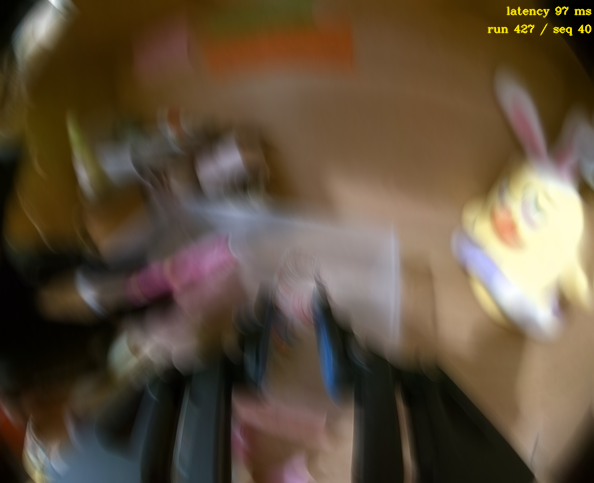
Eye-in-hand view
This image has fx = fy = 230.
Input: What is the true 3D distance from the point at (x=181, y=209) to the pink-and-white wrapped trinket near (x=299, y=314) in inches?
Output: 8.4
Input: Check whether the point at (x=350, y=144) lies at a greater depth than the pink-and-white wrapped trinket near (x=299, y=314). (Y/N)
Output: Y
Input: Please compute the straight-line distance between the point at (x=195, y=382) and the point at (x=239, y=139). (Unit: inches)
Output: 10.4
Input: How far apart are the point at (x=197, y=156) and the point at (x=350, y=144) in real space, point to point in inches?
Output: 7.5
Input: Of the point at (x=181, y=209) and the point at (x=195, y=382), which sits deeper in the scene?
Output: point at (x=181, y=209)
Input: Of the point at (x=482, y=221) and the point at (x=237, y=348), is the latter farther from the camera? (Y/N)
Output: N
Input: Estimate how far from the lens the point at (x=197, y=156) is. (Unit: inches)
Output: 9.5
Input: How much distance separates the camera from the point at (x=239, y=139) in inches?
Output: 10.1
